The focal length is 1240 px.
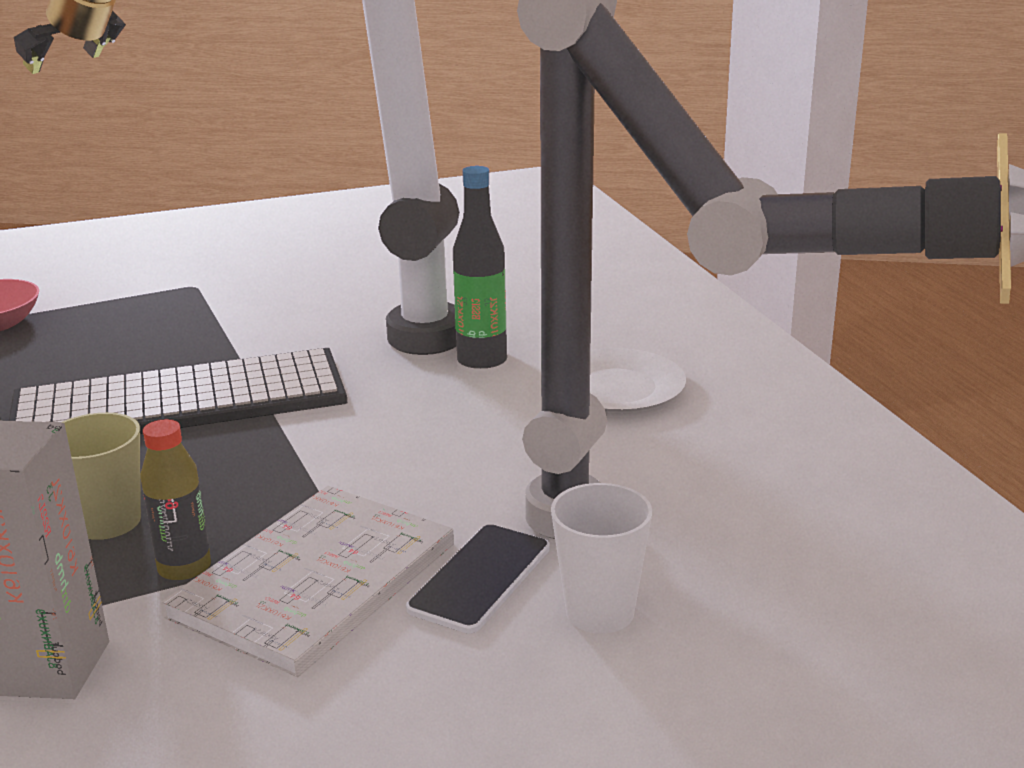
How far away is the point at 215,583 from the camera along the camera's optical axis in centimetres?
105.5

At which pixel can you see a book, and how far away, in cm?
[309, 579], 105.8 cm

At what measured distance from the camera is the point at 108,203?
4551mm

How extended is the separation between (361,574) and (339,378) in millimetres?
391

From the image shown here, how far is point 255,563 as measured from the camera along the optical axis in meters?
1.081

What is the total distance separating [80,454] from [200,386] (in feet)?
0.767

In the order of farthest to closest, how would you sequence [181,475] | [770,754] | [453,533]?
[453,533] > [181,475] > [770,754]

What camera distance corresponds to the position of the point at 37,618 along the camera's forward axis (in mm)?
919

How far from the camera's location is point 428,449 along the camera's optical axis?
128.8 centimetres

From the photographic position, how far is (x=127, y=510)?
114.9 cm

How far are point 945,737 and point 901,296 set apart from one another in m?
3.142

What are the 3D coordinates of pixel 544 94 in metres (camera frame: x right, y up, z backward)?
(0.025, 0.226, -0.972)

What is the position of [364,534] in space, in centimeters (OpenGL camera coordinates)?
(-13.3, -13.5, -111.8)

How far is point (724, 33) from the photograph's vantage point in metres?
3.899

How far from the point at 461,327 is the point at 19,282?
0.623m

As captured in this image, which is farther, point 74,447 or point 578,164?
point 74,447

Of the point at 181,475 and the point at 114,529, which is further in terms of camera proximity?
the point at 114,529

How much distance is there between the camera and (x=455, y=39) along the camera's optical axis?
4057 millimetres
